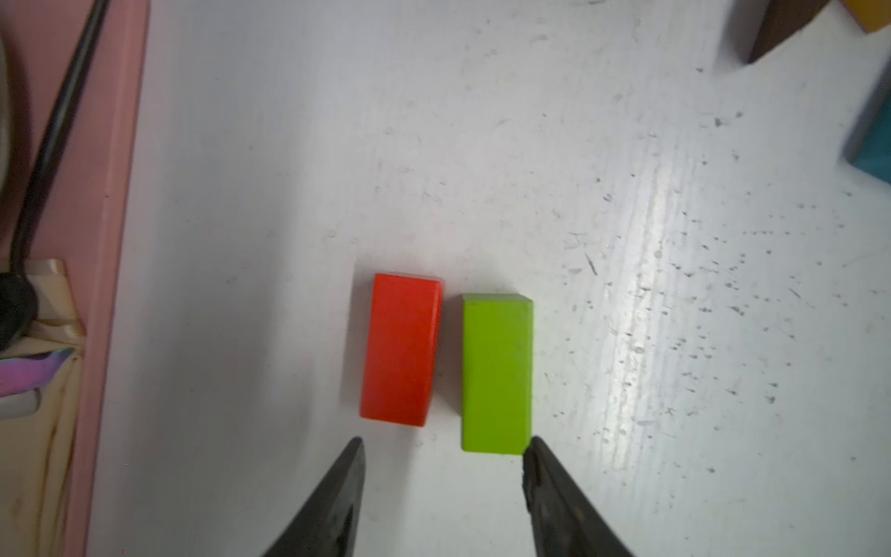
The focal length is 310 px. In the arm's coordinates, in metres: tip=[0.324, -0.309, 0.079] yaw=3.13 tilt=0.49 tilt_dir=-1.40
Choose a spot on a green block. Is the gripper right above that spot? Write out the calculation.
Green block: pixel (497, 373)
Spot straight below the gripper: (456, 379)
Gap right in the picture ≈ 0.019 m
Gap up in the picture ≈ 0.011 m
Picture right, in the arm's axes = (cos(yaw), sin(yaw)) = (cos(3.13), sin(3.13)) = (-1.000, 0.012)
Picture up, in the arm's axes = (-sin(yaw), cos(yaw)) = (-0.012, -1.000)
Move = gap right · picture right + gap up · picture up = 0.019 · (-1.000, 0.012) + 0.011 · (-0.012, -1.000) = (-0.019, -0.011) m
New position = tip + move = (0.324, -0.309) + (-0.019, -0.011) = (0.305, -0.320) m
Distance to move = √((-0.019)² + (-0.011)²) = 0.022 m
Lined up (within 0.02 m)? 0.022 ≥ 0.02, so no
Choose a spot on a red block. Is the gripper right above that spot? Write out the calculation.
Red block: pixel (399, 350)
Spot straight below the gripper: (456, 379)
Gap right in the picture ≈ -0.022 m
Gap up in the picture ≈ 0.020 m
Picture right, in the arm's axes = (cos(yaw), sin(yaw)) = (cos(3.13), sin(3.13)) = (-1.000, 0.012)
Picture up, in the arm's axes = (-sin(yaw), cos(yaw)) = (-0.012, -1.000)
Move = gap right · picture right + gap up · picture up = -0.022 · (-1.000, 0.012) + 0.020 · (-0.012, -1.000) = (0.022, -0.020) m
New position = tip + move = (0.324, -0.309) + (0.022, -0.020) = (0.346, -0.329) m
Distance to move = √(0.022² + (-0.020)²) = 0.030 m
Lined up (within 0.02 m)? 0.030 ≥ 0.02, so no
